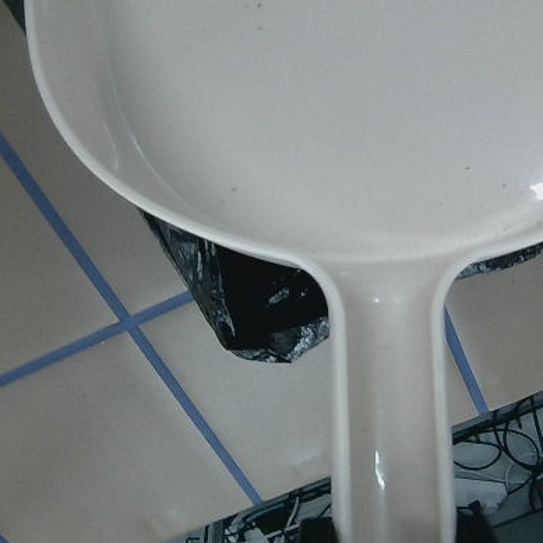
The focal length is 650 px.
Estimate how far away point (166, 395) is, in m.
0.562
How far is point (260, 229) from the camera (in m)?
0.223
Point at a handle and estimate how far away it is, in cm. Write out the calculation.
Pixel: (392, 468)
Edge pixels: (332, 464), (451, 460)
Size in the image = √((451 − 332)² + (464 − 460)²) = 119 px
Real size ≈ 3.0 cm
Distance from the camera = focal length × real size / size in the image = 650 × 3.0 / 119 = 16.4 cm
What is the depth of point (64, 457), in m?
0.577
